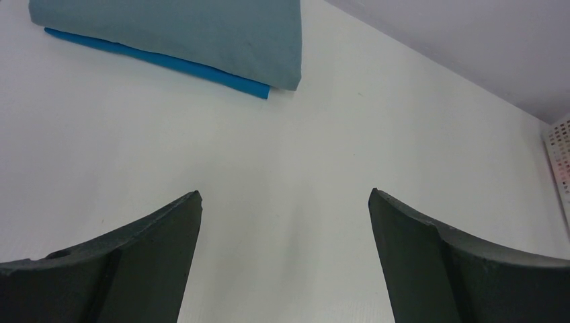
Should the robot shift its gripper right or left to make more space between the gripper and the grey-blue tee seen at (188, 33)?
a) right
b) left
a) right
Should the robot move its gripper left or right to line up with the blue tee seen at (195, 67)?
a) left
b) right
a) left
